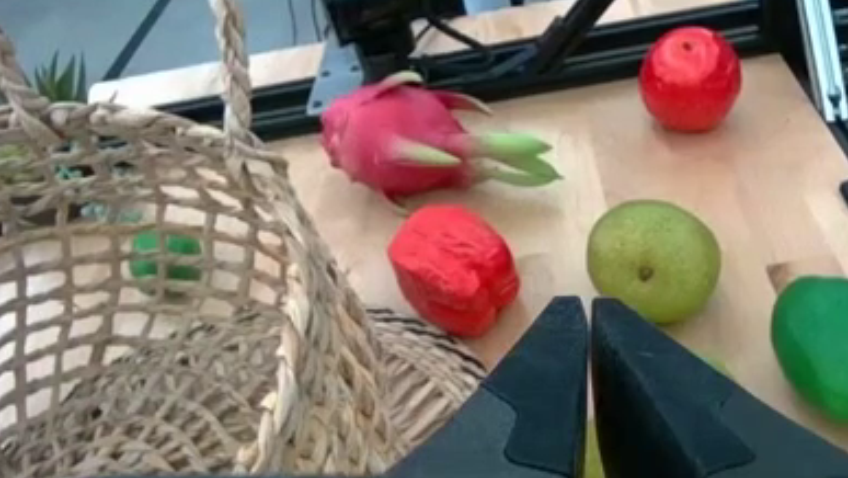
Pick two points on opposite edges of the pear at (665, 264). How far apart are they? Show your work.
True size ≈ 8.1 cm
Edges: (595, 226), (714, 291)
Apparent size = √((714 − 595)² + (291 − 226)²) = 136 px
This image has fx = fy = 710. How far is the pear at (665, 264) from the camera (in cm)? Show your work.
Depth = focal length × true size ÷ apparent size = 710 × 8.1 ÷ 136 = 42.3 cm
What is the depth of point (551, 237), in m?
0.527
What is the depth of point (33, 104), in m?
0.321
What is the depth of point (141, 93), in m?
0.781
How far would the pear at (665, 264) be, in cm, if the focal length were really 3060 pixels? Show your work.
Depth = focal length × true size ÷ apparent size = 3060 × 8.1 ÷ 136 = 182.2 cm
